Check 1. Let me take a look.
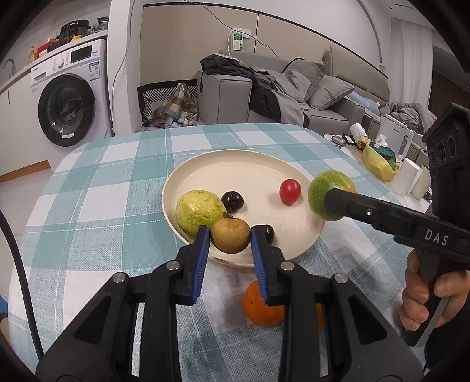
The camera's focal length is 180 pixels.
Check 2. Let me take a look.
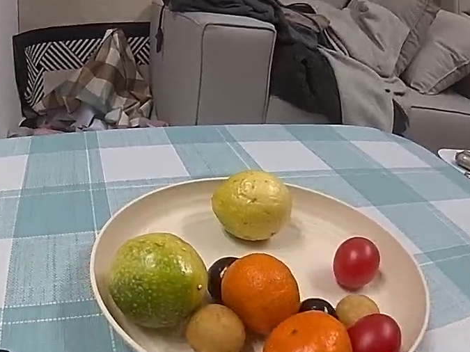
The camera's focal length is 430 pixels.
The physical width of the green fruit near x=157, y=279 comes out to 49 millimetres.
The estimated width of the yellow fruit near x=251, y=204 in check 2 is 49 millimetres.
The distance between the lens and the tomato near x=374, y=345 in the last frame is 183 millimetres.
